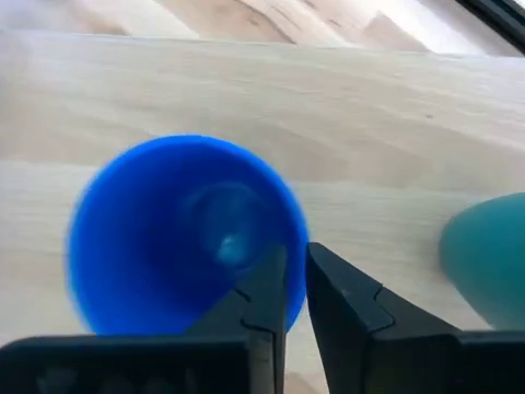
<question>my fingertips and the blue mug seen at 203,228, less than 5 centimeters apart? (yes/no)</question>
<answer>no</answer>
